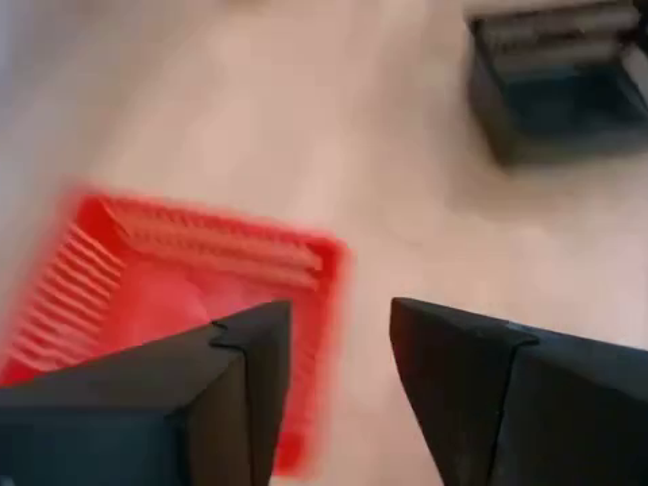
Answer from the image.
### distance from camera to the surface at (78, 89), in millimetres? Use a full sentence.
The range from the camera to the surface at (78, 89) is 343 mm.

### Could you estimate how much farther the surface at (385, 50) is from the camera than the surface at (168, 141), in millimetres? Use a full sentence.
The range offset of the surface at (385, 50) beyond the surface at (168, 141) is 68 mm.

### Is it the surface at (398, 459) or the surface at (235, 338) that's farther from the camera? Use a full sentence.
Of the surface at (398, 459) and the surface at (235, 338), the more distant from the viewpoint is the surface at (398, 459).

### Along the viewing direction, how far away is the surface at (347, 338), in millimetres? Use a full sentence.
The surface at (347, 338) has a depth from the camera of 266 mm.

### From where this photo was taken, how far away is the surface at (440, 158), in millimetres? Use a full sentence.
From where the picture was taken, the surface at (440, 158) is about 339 mm away.

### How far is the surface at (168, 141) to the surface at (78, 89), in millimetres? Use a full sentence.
The surface at (168, 141) and the surface at (78, 89) sit about 96 mm from each other.

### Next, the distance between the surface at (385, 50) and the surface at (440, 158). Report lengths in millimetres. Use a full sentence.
The surface at (385, 50) and the surface at (440, 158) sit about 124 mm from each other.

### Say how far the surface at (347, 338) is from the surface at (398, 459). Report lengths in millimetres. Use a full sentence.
The actual distance between the surface at (347, 338) and the surface at (398, 459) is close to 71 mm.

